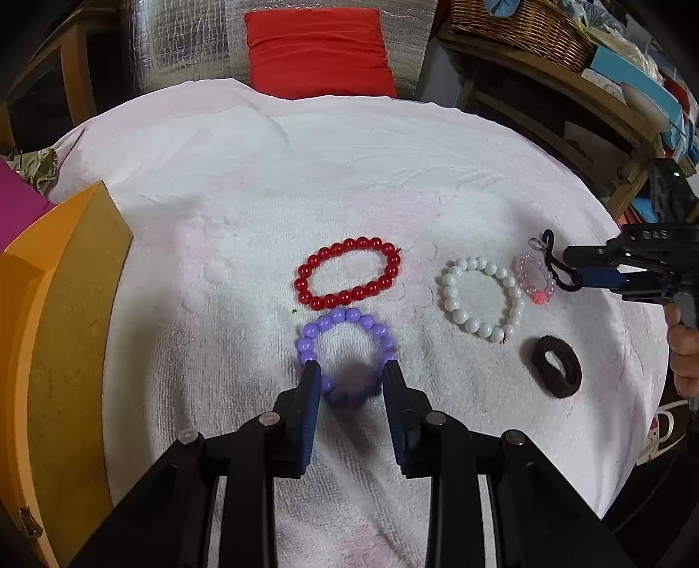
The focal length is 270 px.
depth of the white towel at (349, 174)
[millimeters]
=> around 235 mm
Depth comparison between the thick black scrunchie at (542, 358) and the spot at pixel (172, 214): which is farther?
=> the spot at pixel (172, 214)
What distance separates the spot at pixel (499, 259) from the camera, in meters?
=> around 0.194 m
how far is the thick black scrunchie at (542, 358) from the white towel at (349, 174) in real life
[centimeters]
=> around 22.2 cm
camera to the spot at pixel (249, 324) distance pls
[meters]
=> around 0.152 m
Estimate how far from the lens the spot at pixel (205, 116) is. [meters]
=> around 0.301 m
